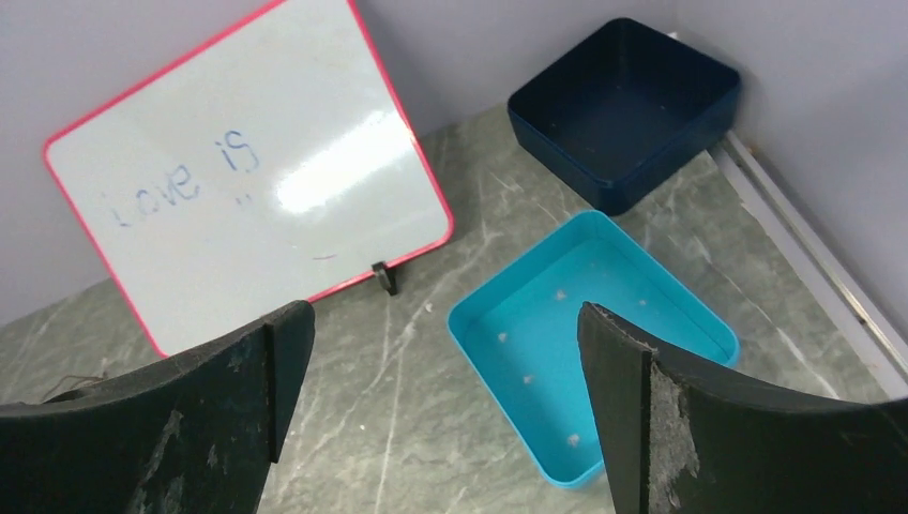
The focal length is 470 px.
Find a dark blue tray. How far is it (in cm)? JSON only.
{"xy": [629, 106], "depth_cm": 55.6}
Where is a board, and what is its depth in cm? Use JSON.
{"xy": [244, 177], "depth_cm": 51.6}
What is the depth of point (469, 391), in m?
0.46
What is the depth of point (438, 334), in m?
0.49
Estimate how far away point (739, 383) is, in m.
0.08
